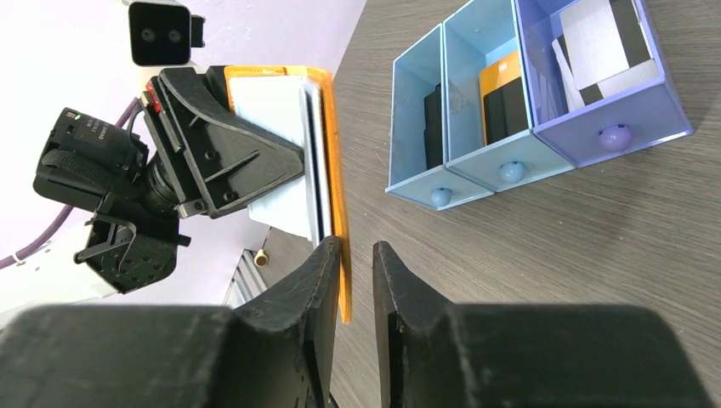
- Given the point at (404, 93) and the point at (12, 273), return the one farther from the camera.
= point at (404, 93)
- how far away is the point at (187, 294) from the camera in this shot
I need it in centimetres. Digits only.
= 78.5
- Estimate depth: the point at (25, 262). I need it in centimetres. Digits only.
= 31.5
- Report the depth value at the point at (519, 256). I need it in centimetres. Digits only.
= 31.6
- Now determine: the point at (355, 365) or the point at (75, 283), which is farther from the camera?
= point at (355, 365)
